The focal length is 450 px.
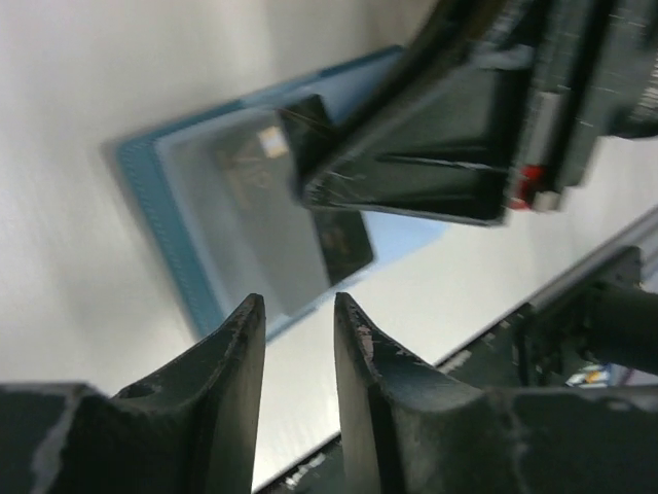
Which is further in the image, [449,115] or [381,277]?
[381,277]

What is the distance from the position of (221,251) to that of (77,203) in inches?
2.18

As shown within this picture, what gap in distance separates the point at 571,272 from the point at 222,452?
14.65 inches

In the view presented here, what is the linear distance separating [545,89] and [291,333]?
0.144m

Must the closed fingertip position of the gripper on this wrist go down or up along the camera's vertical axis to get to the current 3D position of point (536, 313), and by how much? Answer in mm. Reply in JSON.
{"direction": "down", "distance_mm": 30}

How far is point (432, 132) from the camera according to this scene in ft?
0.554

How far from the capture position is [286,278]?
0.649 feet

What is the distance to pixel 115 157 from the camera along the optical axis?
0.522 ft

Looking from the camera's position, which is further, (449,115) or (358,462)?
(449,115)

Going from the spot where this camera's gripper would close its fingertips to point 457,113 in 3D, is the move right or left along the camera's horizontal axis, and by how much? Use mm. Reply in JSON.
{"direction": "right", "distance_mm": 57}

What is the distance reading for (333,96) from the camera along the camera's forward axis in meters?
0.194

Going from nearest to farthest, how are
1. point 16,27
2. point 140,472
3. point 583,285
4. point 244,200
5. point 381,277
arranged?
point 140,472 → point 16,27 → point 244,200 → point 381,277 → point 583,285

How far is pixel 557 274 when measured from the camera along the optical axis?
14.28 inches

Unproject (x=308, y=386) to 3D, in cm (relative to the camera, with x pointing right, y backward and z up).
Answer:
(-1.0, -22.3, -7.0)

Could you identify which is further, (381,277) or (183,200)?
(381,277)

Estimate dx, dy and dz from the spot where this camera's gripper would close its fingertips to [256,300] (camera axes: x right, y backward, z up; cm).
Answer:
(-1.2, 1.4, 0.3)

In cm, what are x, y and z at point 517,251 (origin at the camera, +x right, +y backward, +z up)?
(13.4, -32.4, -0.3)

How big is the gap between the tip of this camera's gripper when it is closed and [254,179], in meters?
0.061

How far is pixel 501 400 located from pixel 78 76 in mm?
169

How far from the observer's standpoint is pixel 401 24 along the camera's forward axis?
0.236 metres

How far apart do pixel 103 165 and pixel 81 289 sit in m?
0.046

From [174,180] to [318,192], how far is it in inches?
2.24

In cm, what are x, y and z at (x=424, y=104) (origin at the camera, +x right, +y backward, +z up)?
(3.3, -15.8, 5.0)

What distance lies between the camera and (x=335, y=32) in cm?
21.2

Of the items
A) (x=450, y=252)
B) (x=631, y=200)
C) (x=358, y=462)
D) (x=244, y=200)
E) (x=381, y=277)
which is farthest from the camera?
(x=631, y=200)

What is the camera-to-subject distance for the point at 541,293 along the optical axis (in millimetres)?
347

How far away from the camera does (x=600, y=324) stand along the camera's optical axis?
356 millimetres
